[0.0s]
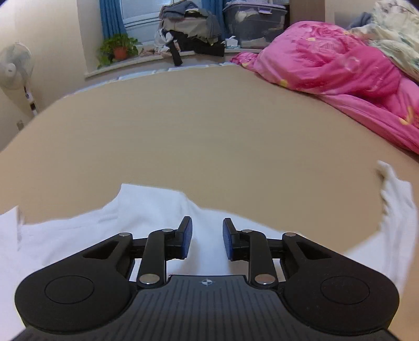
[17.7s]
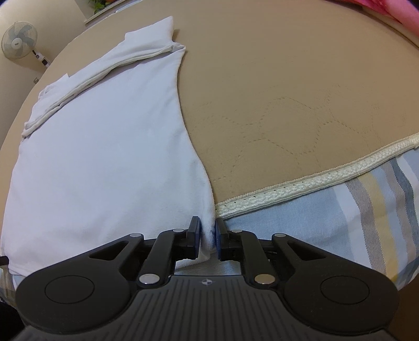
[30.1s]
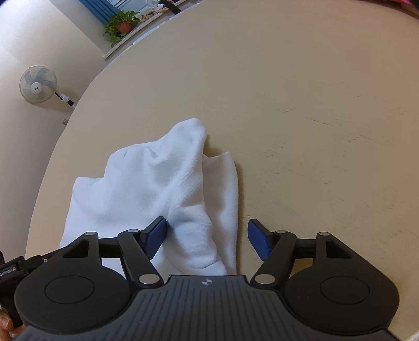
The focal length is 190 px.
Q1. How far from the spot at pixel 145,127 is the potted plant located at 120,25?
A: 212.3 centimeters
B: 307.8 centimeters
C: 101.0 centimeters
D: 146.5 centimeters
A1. A

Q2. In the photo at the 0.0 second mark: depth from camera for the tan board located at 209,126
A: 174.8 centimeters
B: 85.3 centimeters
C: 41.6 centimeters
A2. C

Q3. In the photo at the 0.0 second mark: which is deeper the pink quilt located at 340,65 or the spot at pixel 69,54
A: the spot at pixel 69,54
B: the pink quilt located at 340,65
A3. A

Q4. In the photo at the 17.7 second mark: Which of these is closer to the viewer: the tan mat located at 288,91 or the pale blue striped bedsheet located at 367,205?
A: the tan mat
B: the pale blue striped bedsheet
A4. B

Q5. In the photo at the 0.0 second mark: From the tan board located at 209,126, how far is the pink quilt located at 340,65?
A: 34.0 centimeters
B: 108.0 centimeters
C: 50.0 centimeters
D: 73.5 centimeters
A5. C

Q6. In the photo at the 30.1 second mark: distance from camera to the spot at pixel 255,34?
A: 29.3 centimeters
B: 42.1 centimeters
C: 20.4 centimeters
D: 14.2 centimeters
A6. A

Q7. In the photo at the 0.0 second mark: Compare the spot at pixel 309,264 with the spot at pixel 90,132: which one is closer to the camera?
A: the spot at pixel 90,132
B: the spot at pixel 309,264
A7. B

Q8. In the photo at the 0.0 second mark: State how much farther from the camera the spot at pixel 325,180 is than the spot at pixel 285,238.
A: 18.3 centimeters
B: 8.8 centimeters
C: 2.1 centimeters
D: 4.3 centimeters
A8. A

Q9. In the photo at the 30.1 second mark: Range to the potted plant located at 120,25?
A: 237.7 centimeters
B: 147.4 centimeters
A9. B

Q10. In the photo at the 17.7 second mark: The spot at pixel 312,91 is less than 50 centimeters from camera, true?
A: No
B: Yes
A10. B

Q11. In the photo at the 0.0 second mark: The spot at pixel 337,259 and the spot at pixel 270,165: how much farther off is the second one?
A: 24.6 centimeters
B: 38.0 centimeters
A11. A

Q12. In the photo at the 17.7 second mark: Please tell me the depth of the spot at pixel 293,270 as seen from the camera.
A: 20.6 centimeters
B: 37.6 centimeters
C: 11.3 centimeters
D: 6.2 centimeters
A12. D

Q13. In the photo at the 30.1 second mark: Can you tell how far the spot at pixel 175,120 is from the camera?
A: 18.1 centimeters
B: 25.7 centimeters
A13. B

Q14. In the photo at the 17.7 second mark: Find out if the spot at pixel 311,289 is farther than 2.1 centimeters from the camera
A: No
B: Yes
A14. B

